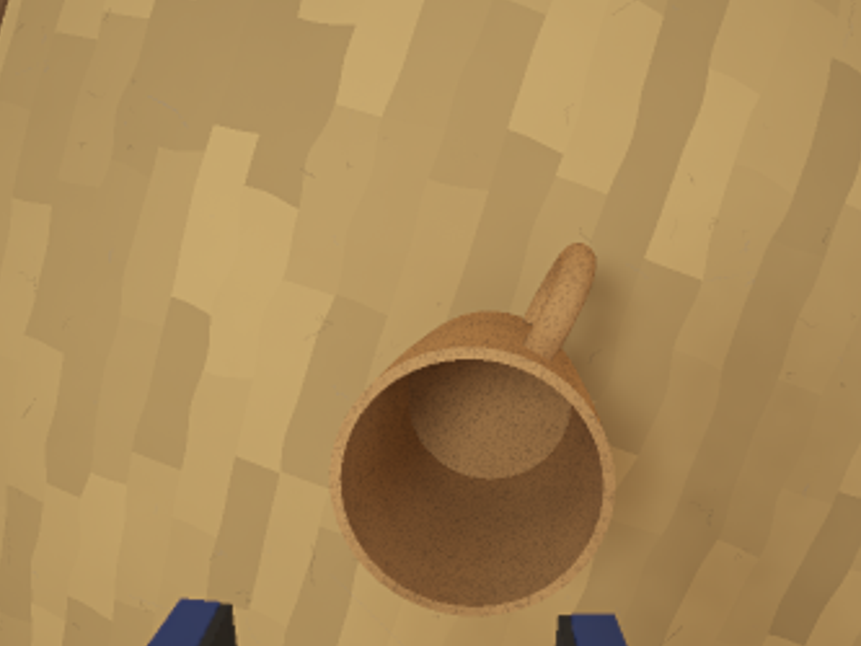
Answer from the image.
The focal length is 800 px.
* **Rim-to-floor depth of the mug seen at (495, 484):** 10 centimeters
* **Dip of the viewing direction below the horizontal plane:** 79°
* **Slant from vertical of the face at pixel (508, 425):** 90°
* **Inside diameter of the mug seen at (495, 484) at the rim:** 7 centimeters
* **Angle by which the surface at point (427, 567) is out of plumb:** 1°
